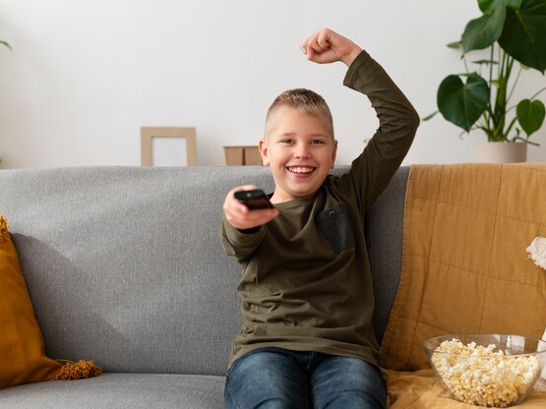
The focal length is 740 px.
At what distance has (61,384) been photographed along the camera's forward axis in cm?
169

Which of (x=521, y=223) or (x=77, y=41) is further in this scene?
(x=77, y=41)

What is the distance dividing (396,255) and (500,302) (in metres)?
0.26

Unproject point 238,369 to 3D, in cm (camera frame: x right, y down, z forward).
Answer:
(-7, 34, 152)

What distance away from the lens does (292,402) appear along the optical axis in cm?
137

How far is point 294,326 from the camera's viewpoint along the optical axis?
61.2 inches

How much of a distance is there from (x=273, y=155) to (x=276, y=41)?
4.86 ft

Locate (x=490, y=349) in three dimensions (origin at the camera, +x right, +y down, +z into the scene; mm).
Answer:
(451, 301, 1521)

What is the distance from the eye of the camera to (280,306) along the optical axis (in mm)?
1586

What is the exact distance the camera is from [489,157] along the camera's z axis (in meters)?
2.86

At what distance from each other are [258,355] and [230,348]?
0.96 ft

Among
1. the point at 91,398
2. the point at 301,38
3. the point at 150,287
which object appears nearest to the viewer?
the point at 91,398

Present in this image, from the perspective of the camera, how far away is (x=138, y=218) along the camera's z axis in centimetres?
188

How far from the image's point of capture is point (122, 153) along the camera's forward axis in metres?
3.13

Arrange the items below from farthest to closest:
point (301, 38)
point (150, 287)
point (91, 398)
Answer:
point (301, 38) → point (150, 287) → point (91, 398)

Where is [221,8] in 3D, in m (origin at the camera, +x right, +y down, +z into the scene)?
(-0.21, -0.82, 3.06)

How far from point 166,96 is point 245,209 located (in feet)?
6.04

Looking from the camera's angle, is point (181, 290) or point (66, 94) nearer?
point (181, 290)

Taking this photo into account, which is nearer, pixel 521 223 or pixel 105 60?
pixel 521 223

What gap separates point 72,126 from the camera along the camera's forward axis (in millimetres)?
3138

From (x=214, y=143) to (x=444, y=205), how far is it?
4.88 feet

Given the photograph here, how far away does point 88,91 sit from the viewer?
123 inches

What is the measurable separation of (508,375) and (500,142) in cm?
163
